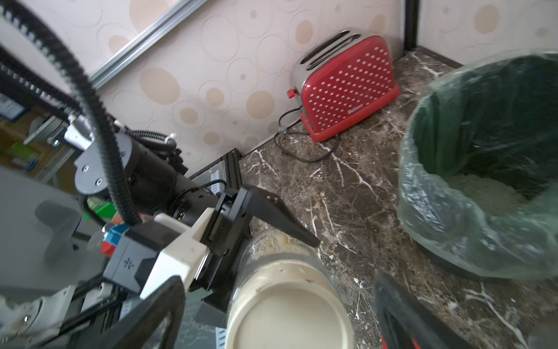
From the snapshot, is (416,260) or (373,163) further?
(373,163)

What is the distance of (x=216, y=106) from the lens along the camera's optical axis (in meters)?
0.672

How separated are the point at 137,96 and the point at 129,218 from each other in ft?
1.985

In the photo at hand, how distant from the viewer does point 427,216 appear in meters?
0.199

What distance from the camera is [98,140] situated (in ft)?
0.366

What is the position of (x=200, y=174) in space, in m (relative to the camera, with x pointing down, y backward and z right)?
(0.003, -0.820, -0.326)

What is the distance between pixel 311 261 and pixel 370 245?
32.9 centimetres

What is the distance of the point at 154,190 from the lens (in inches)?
7.64

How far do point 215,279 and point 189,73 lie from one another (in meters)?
0.577

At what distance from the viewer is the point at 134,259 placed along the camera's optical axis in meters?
0.114

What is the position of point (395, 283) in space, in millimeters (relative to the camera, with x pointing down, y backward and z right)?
(44, -83, 50)

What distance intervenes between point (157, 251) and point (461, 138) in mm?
415

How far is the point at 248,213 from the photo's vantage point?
200mm

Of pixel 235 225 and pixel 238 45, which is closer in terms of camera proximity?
pixel 235 225

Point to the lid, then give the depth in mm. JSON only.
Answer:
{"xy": [290, 314], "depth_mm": 118}

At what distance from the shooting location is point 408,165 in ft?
0.706

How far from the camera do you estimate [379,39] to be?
46.9cm

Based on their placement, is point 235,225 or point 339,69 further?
point 339,69
